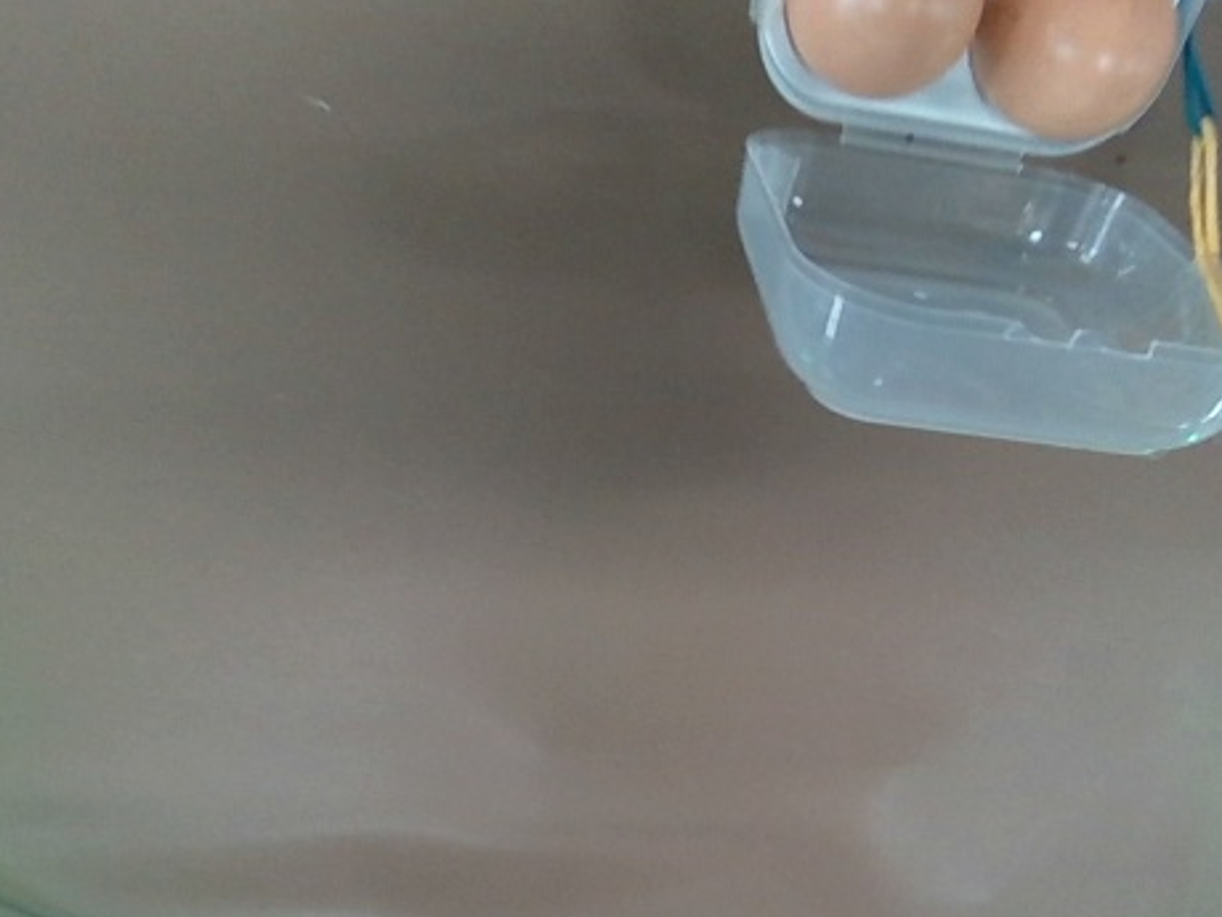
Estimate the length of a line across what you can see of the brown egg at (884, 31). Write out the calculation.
True size ≈ 4.0 cm
Endpoints: (790, 31), (973, 31)
Size in the image = 973 − 790 = 183 px
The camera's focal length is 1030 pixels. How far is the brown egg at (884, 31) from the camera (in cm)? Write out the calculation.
Distance = focal length × true size / size in the image = 1030 × 4.0 / 183 = 22.5 cm
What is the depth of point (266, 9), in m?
0.26
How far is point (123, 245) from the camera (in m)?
0.30
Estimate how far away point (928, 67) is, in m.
0.23
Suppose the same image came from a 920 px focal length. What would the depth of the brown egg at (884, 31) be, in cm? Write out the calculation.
Distance = focal length × true size / size in the image = 920 × 4.0 / 183 = 20.1 cm
